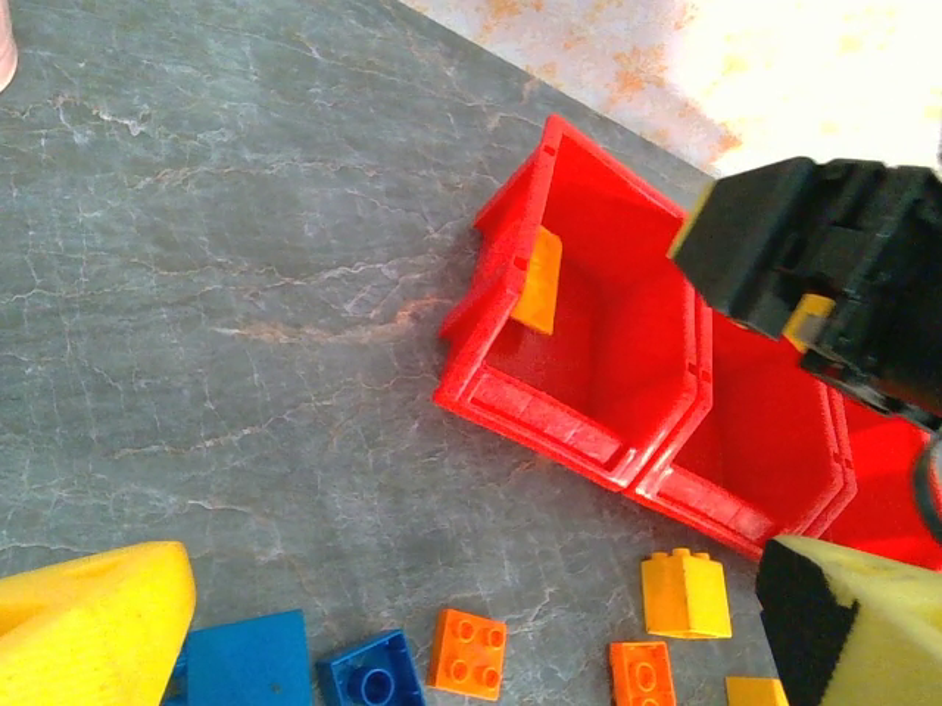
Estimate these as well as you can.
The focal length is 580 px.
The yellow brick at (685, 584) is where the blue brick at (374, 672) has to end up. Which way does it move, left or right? right
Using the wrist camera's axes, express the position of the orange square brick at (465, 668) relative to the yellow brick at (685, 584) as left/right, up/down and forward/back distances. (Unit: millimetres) 117 to the left, 12 down, 60 back
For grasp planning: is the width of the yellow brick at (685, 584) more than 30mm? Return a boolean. True
